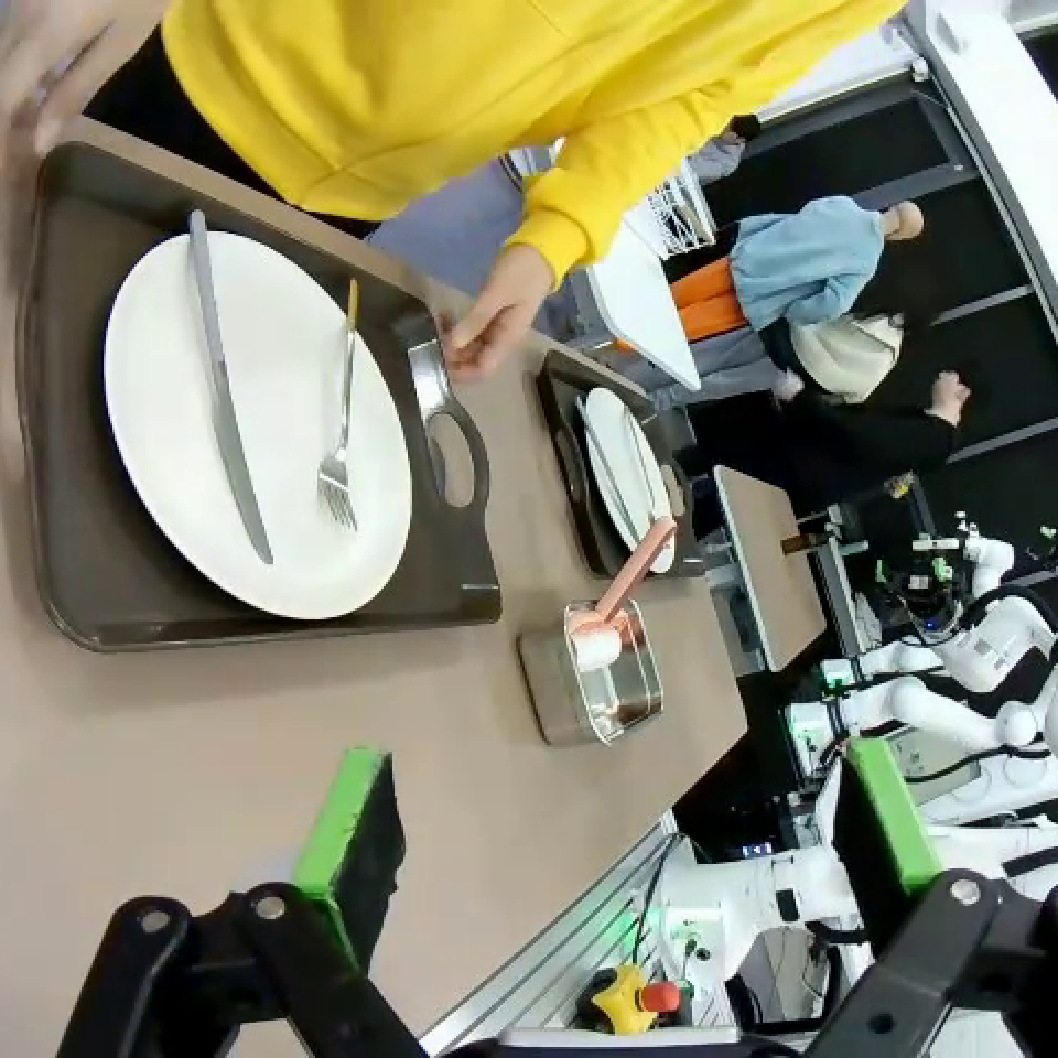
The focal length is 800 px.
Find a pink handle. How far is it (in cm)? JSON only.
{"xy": [662, 530], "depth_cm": 70.3}
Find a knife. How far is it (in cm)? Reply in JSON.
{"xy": [225, 419], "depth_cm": 43.2}
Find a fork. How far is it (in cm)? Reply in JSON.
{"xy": [333, 490], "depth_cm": 50.8}
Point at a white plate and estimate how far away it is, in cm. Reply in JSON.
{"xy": [285, 329], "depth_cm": 51.7}
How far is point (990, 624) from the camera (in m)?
1.23
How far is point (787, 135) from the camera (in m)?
4.44
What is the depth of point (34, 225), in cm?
32.6
